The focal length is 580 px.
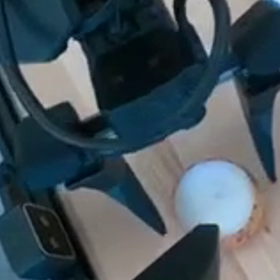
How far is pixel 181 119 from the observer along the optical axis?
0.30 meters

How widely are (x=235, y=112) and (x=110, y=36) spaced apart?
0.513 ft

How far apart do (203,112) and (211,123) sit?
14.3cm

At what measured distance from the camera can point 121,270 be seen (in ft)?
1.42

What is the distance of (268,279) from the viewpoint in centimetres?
39.5

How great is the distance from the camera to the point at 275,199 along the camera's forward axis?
41.0cm

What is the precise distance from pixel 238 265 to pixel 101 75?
0.18 meters

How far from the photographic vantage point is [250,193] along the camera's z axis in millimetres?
384

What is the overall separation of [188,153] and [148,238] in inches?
2.80

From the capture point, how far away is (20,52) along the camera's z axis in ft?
0.91

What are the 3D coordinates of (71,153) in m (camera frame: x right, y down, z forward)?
(-0.038, 0.008, 0.348)

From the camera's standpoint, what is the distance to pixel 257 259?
1.316 ft

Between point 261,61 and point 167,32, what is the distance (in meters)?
0.06

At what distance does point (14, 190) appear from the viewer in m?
0.44

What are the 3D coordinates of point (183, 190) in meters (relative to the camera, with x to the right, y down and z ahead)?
(0.031, 0.035, 0.399)

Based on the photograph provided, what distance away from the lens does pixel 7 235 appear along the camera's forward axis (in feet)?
1.33

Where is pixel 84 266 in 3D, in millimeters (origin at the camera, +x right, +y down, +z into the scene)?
(-40, 96, 444)
